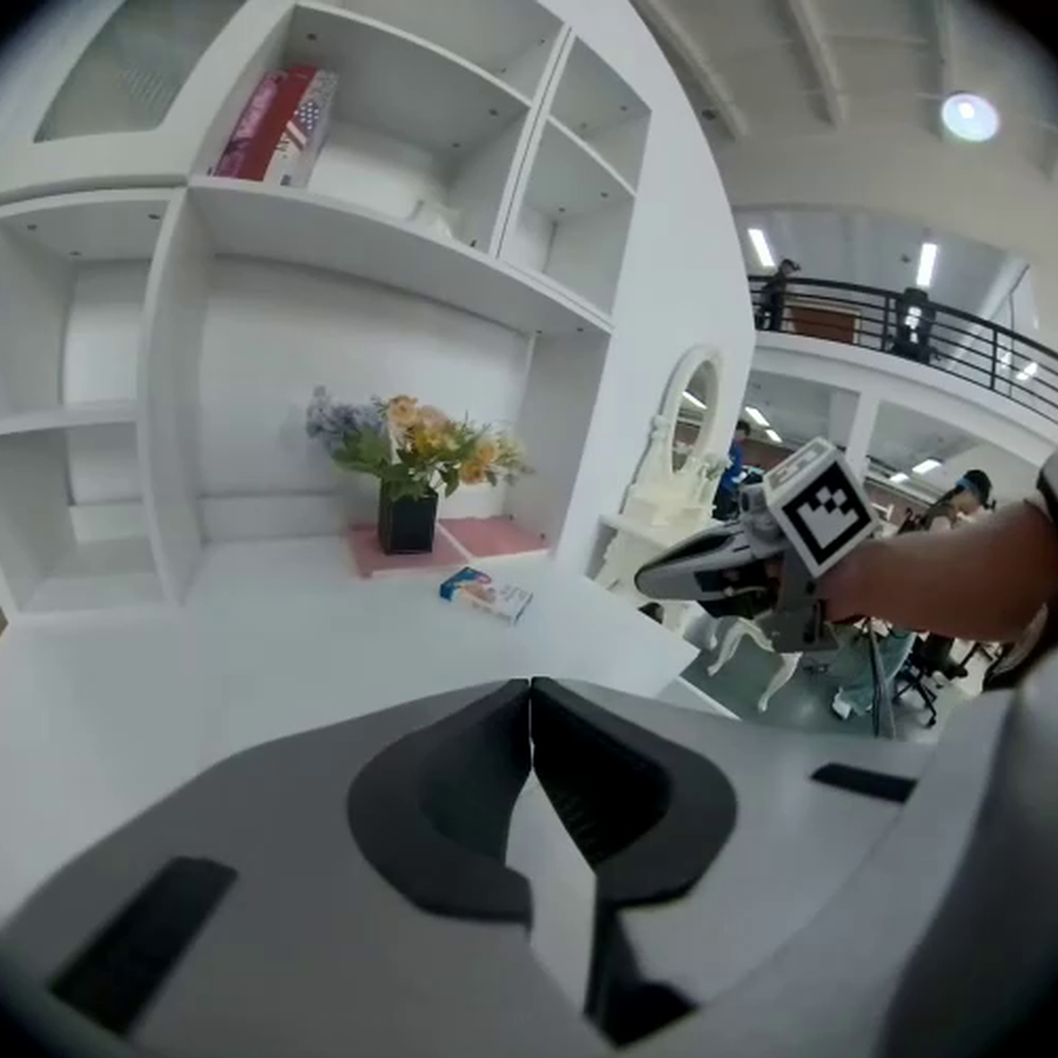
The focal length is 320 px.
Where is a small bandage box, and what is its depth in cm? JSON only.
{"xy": [471, 586], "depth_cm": 51.4}
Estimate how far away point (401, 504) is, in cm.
51.8
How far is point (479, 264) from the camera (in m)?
0.379
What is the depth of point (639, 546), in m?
1.162
